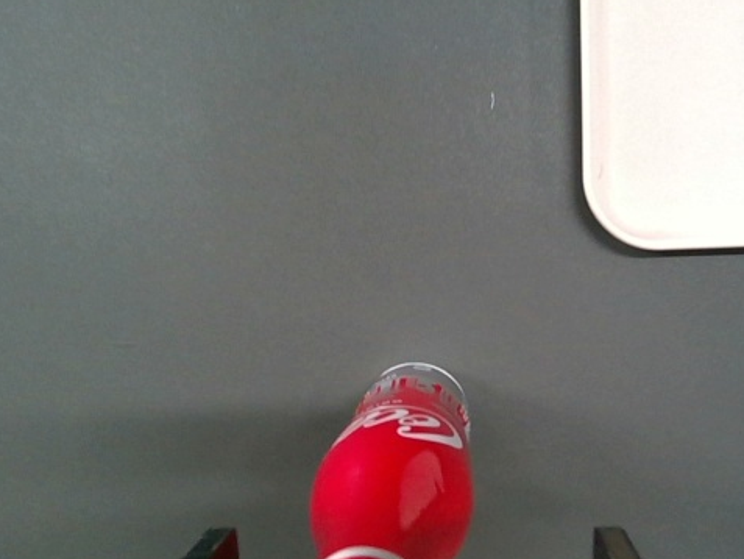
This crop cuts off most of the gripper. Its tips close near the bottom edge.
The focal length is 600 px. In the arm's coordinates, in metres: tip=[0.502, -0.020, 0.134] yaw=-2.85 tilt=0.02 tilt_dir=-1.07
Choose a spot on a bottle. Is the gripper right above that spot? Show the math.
Bottle: at (393, 495)
Where the gripper would land: (409, 538)
Error right in the picture ≈ -0.004 m
Error up in the picture ≈ 0.011 m
Picture right, in the arm's axes = (cos(yaw), sin(yaw)) = (cos(-2.85), sin(-2.85)) = (-0.958, -0.287)
Picture up, in the arm's axes = (-sin(yaw), cos(yaw)) = (0.287, -0.958)
Move = error right × picture right + error up × picture up = -0.004 × (-0.958, -0.287) + 0.011 × (0.287, -0.958) = (0.007, -0.009) m
Target = tip + move = (0.502, -0.020) + (0.007, -0.009) = (0.509, -0.029) m
Distance to move = √(0.007² + (-0.009)²) = 0.011 m
Lined up (within 0.02 m)? 0.011 < 0.02, so yes
